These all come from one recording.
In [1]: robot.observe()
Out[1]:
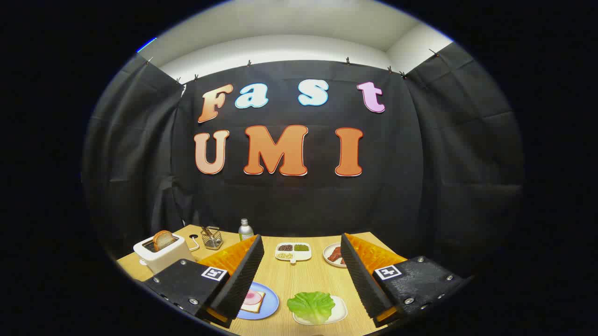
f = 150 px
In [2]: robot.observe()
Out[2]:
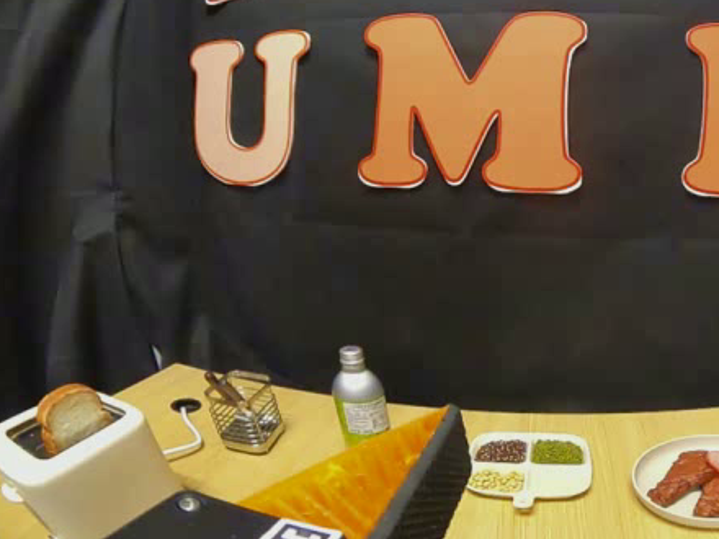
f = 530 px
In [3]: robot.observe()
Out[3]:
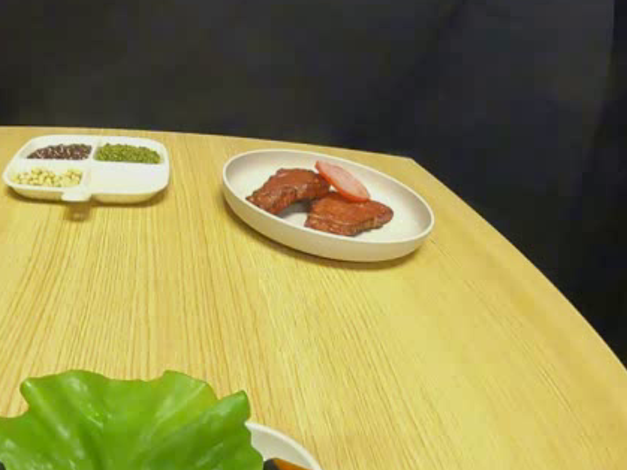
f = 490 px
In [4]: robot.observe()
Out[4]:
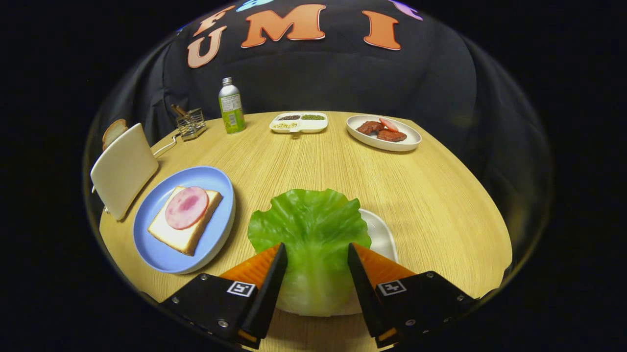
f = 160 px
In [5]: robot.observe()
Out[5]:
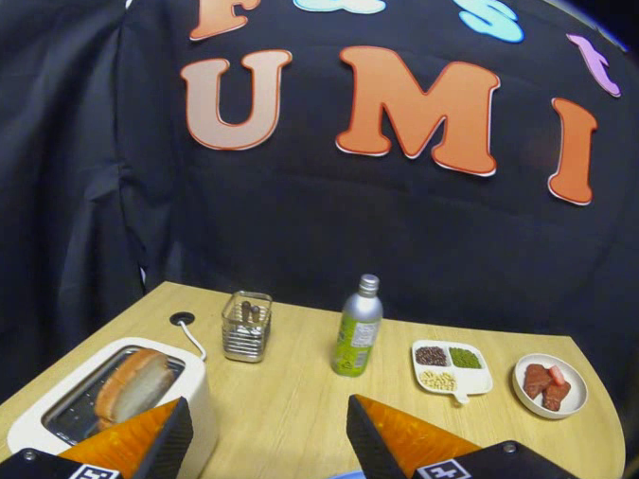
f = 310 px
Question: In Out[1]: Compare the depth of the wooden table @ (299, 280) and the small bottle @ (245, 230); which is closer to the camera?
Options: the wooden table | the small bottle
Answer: the wooden table

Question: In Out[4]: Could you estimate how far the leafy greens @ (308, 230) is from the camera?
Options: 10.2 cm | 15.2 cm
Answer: 15.2 cm

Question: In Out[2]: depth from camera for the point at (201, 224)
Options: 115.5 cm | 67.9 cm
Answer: 115.5 cm

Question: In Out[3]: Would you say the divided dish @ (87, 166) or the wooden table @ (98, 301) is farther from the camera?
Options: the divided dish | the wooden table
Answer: the divided dish

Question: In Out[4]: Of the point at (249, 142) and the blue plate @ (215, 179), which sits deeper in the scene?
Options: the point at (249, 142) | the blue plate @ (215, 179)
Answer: the point at (249, 142)

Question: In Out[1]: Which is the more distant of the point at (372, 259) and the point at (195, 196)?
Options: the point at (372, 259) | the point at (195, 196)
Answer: the point at (195, 196)

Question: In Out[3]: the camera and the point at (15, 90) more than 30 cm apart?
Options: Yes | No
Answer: Yes

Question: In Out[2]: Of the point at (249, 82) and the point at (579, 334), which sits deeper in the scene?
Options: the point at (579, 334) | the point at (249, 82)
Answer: the point at (249, 82)

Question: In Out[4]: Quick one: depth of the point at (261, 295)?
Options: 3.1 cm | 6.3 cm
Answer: 6.3 cm

